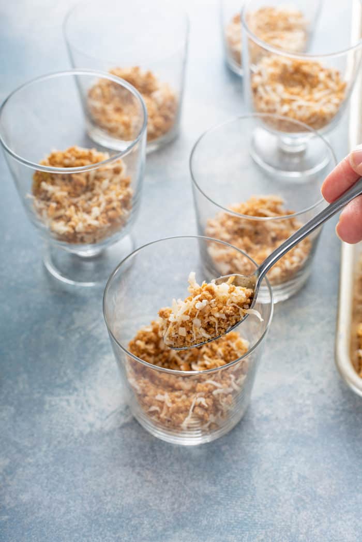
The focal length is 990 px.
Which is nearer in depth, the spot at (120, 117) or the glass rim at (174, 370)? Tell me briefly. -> The glass rim at (174, 370) sits closer.
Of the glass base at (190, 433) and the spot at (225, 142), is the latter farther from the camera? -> yes
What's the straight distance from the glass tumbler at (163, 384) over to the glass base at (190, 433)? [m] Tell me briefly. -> 0.041 metres or so.
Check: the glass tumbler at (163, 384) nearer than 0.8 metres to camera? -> yes
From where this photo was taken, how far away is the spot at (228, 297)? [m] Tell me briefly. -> Maybe 0.504 metres.
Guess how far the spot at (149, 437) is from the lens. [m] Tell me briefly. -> It's 0.539 metres away.
